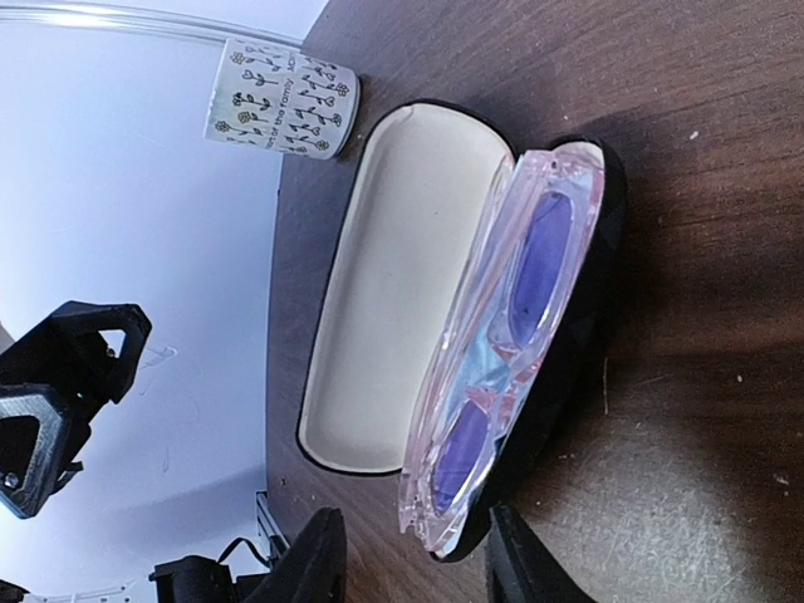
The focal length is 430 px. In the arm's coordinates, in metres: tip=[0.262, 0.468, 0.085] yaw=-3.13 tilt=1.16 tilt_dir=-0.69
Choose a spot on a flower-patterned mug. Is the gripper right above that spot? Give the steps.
Flower-patterned mug: pixel (280, 99)
Going straight down, the gripper lands at: (593, 480)
Gap right in the picture ~ -0.177 m
Gap up in the picture ~ 0.248 m
Picture right, in the arm's axes = (cos(yaw), sin(yaw)) = (cos(-3.13), sin(-3.13)) = (-1.000, -0.012)
Picture up, in the arm's axes = (-sin(yaw), cos(yaw)) = (0.012, -1.000)
Move = gap right * picture right + gap up * picture up = -0.177 * (-1.000, -0.012) + 0.248 * (0.012, -1.000) = (0.180, -0.246) m
Goal = tip + move = (0.262, 0.468) + (0.180, -0.246) = (0.442, 0.222) m
Length of the move = sqrt(0.180**2 + (-0.246)**2) = 0.305 m
Lined up (within 0.02 m)? 0.305 >= 0.02, so no
